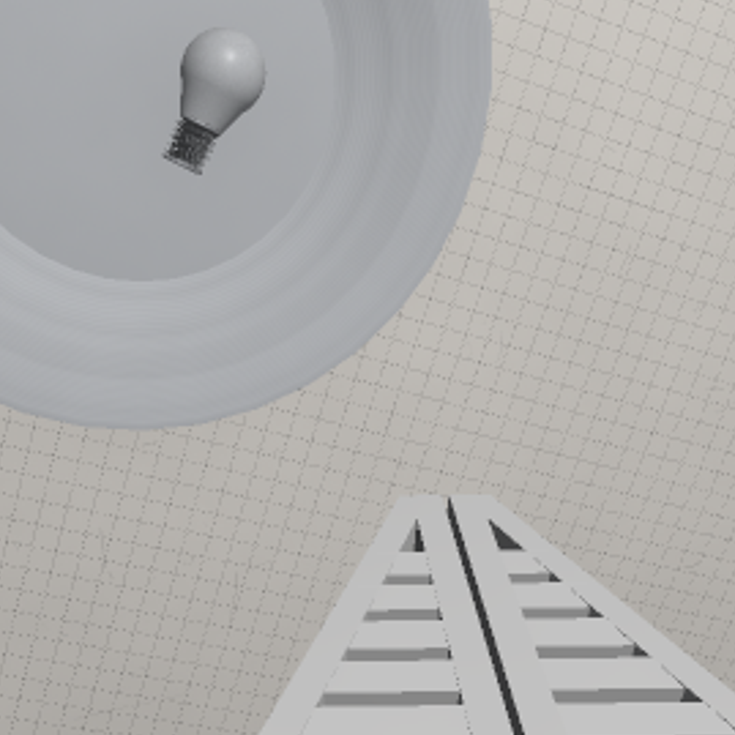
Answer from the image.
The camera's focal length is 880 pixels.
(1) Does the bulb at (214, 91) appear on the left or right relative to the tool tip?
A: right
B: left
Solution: B
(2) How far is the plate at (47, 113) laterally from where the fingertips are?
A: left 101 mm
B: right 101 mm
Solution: A
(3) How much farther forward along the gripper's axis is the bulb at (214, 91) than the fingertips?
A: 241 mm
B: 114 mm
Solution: A
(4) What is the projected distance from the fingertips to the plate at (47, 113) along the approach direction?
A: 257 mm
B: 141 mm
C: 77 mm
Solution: A
